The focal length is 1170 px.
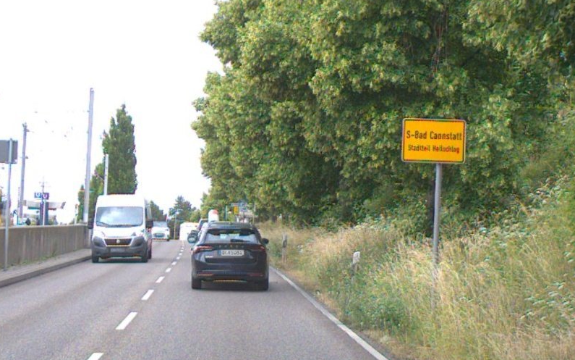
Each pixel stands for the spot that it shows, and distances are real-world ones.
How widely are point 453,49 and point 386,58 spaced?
5.43 m

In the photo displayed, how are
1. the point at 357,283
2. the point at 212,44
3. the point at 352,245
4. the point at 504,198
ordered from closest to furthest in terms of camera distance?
the point at 357,283
the point at 504,198
the point at 352,245
the point at 212,44

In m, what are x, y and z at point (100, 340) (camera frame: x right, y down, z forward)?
(-2.43, 1.98, 14.99)

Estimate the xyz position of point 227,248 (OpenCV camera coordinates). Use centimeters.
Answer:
(-128, 141, 2497)

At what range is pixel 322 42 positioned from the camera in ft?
74.8

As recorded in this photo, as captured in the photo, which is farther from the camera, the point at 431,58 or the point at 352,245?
the point at 352,245

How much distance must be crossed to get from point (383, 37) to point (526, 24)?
1285cm

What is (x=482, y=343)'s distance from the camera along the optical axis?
1276 cm

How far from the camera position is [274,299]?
76.8 ft

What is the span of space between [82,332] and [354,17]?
29.3 feet

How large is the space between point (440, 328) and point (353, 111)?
7578 millimetres

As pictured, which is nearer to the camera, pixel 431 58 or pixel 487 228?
pixel 487 228

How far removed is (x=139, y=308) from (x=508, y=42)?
12039 millimetres

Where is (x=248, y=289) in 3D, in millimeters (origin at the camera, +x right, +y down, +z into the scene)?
(-872, 2338, 26161)

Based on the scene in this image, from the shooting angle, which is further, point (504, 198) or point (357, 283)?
point (504, 198)

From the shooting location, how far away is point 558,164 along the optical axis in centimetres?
2456

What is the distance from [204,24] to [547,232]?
2250 cm

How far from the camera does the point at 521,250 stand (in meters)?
18.7

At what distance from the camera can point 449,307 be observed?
15883 mm

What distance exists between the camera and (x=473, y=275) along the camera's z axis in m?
17.1

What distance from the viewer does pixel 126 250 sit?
4300 cm

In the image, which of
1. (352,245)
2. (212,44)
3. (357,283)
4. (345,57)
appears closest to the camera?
(357,283)

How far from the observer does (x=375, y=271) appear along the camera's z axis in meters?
22.0
